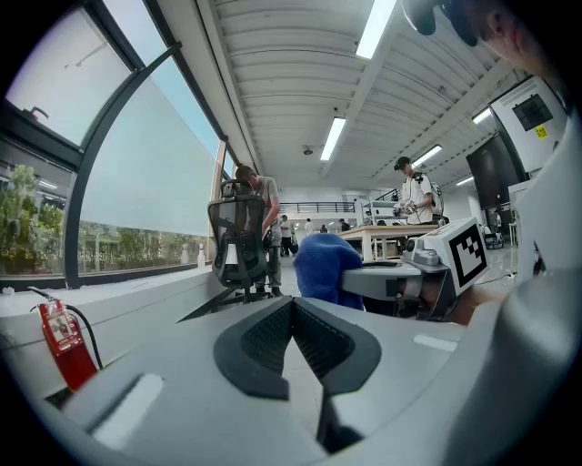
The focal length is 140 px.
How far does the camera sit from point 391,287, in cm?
11.8 centimeters

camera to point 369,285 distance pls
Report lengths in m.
0.129 meters

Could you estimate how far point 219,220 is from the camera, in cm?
105.5 centimeters

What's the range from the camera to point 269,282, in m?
1.556 meters

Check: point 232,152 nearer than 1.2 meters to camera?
nope

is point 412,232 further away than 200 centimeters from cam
nope

